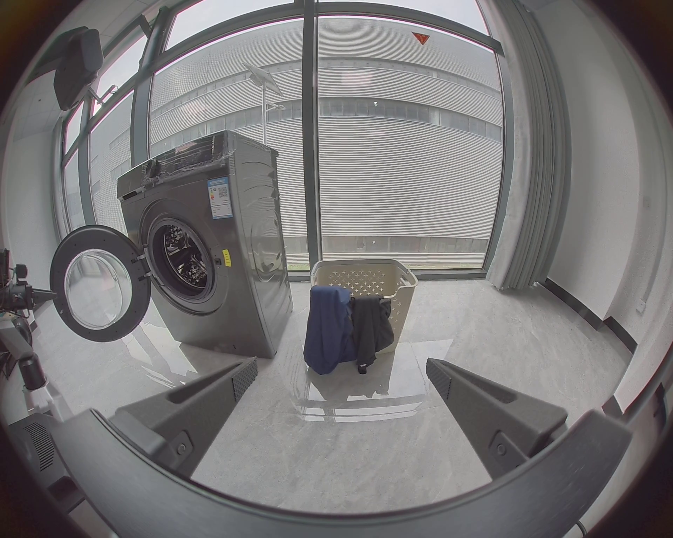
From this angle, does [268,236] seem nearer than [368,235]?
Yes

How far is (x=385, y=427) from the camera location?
0.454 metres

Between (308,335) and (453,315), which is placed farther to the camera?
(453,315)

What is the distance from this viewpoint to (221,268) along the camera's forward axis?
0.519 meters

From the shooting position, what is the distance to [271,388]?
0.586 metres

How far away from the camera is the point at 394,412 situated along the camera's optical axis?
1.631ft

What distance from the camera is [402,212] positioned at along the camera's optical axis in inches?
47.53

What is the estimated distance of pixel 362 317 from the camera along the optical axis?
0.576 m

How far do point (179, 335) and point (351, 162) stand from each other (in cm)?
137.9

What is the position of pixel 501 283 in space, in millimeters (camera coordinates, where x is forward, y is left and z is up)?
(1074, -1235, -114)

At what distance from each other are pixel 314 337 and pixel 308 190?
0.802m

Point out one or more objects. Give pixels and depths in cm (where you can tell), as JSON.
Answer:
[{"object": "basket", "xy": [364, 277], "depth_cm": 82.5}, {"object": "curtain", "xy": [533, 162]}]

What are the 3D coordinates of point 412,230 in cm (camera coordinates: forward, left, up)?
(126.6, -55.5, 27.3)

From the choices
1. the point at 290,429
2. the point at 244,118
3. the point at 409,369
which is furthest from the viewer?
the point at 244,118

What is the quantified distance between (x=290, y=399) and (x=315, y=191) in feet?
3.345

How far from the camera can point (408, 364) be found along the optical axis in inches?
26.52

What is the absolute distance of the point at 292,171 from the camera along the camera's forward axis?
1.057m

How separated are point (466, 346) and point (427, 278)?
2.225 feet
